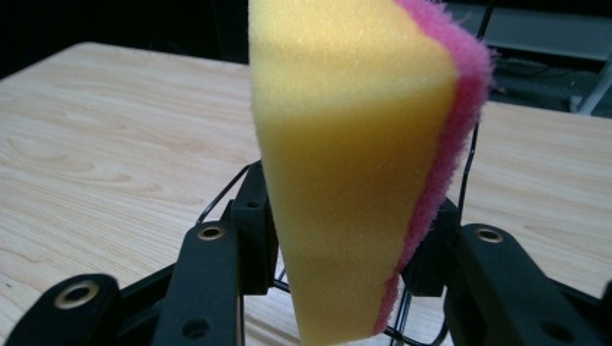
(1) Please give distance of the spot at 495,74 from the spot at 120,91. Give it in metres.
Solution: 1.828 m.
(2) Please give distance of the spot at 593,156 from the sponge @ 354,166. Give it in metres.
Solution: 0.354 m.
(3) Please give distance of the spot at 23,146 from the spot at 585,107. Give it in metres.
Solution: 1.794 m.
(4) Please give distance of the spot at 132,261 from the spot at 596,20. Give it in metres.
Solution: 1.706 m.
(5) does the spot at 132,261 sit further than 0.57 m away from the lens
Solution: No.
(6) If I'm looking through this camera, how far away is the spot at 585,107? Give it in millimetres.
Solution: 1312 mm.
